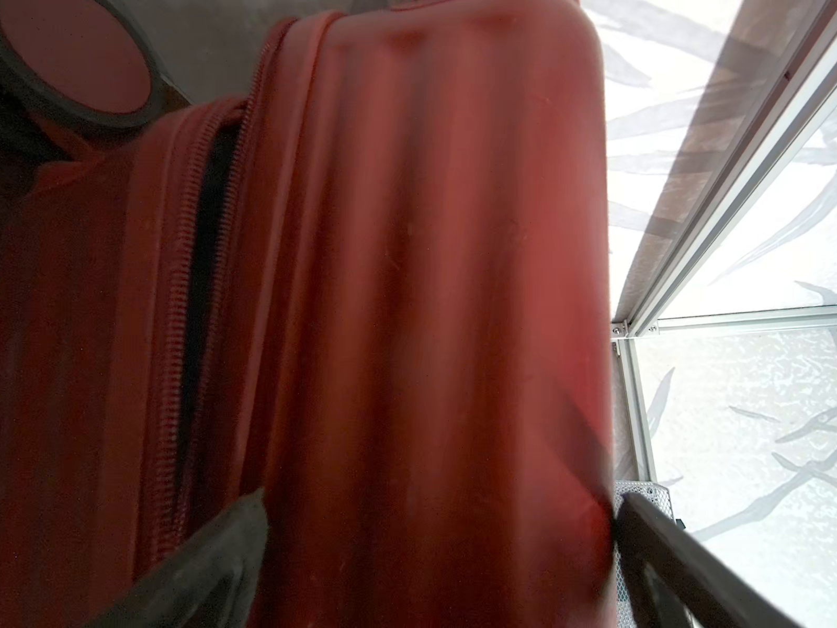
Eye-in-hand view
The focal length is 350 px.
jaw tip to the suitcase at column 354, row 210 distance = 8.0 cm.
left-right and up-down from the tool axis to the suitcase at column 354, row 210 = 2.3 cm to the left; 6.7 cm up.
